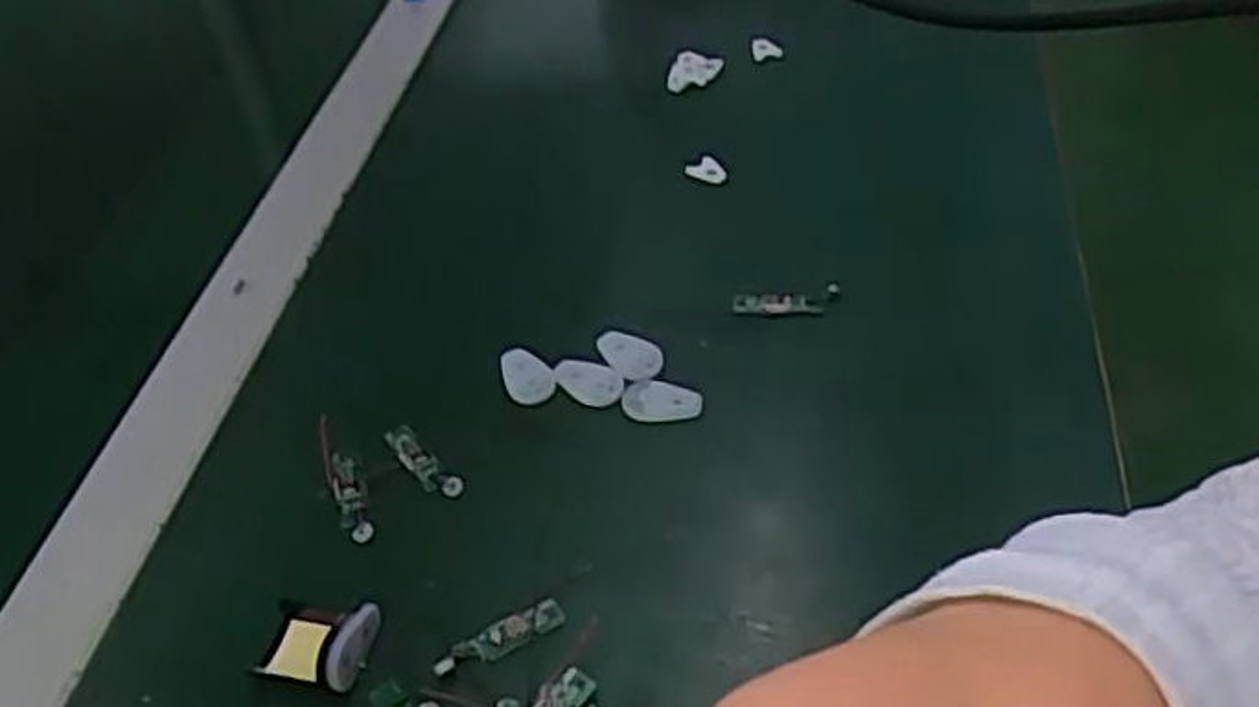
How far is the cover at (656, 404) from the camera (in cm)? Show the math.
Edge pixels: (620, 403), (703, 402)
True size ≈ 3.8 cm
Apparent size = √((703 − 620)² + (403 − 402)²) = 83 px
Focal length ≈ 1110 px
Distance = focal length × true size ÷ apparent size = 1110 × 3.8 ÷ 83 = 50.8 cm
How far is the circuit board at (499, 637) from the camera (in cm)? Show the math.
Edge pixels: (434, 672), (561, 607)
True size ≈ 5.4 cm
Apparent size = √((561 − 434)² + (672 − 607)²) = 143 px
Distance = focal length × true size ÷ apparent size = 1110 × 5.4 ÷ 143 = 41.9 cm
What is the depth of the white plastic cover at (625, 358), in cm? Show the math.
Edge pixels: (595, 343), (662, 370)
True size ≈ 3.4 cm
Apparent size = √((662 − 595)² + (370 − 343)²) = 72 px
Distance = focal length × true size ÷ apparent size = 1110 × 3.4 ÷ 72 = 52.4 cm
